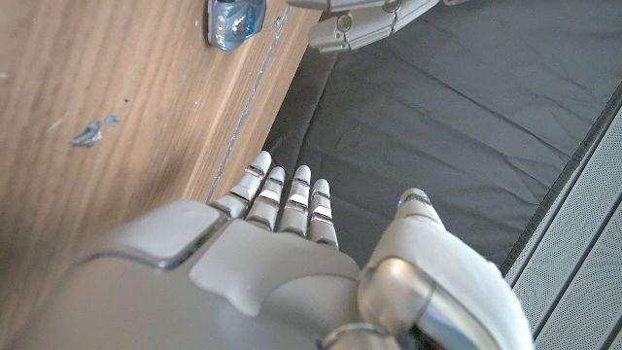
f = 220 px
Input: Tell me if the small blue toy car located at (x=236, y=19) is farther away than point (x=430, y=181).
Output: No
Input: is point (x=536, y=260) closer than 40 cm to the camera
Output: No
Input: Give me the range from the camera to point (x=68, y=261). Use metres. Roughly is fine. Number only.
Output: 0.13
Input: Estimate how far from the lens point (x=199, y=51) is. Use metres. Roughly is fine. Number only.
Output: 0.16
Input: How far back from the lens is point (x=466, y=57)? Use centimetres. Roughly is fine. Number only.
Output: 58
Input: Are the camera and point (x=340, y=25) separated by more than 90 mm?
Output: Yes
